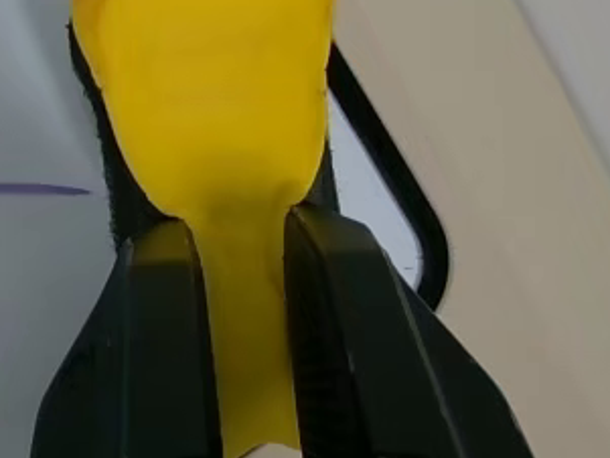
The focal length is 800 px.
- Which object has the greater depth, the spot at pixel (382, 359) or the yellow eraser at (211, 88)?
- the yellow eraser at (211, 88)
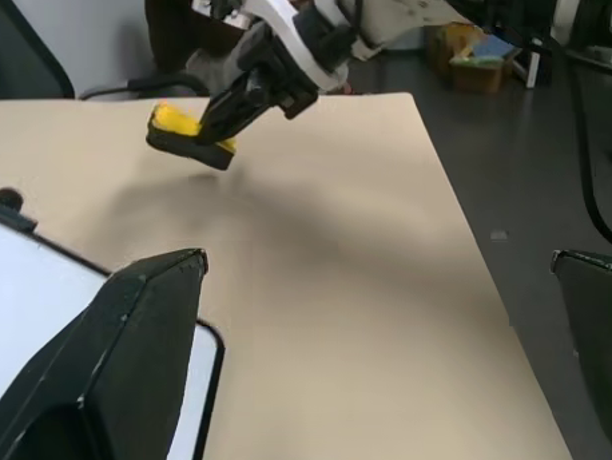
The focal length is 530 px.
- Which object has the greater depth, the spot at pixel (217, 334) or the eraser at (185, 133)?
- the eraser at (185, 133)
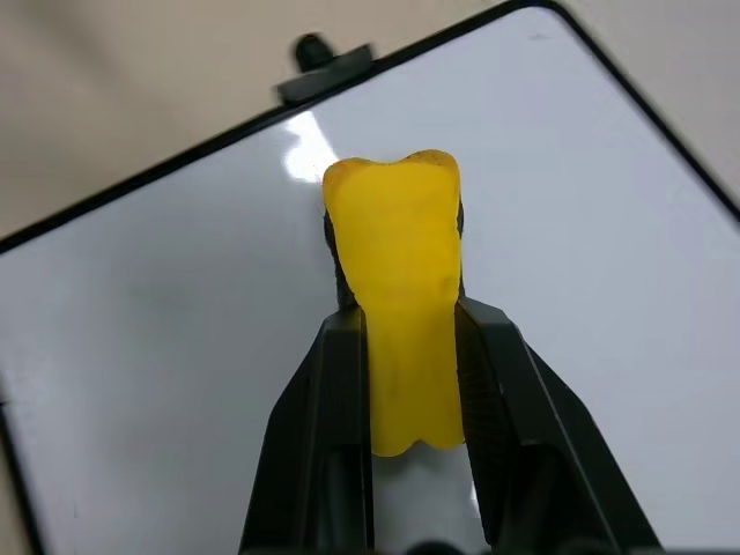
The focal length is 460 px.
- Which object has the greater depth, the spot at pixel (692, 182) or the eraser at (398, 312)?
- the spot at pixel (692, 182)
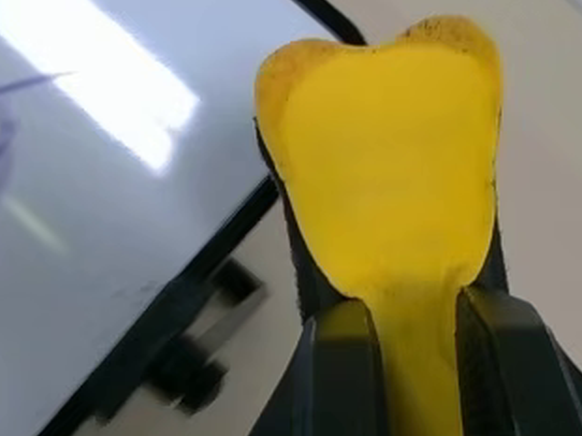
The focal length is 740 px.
- Which object has the greater depth, the spot at pixel (324, 328) or the spot at pixel (302, 128)?
- the spot at pixel (302, 128)
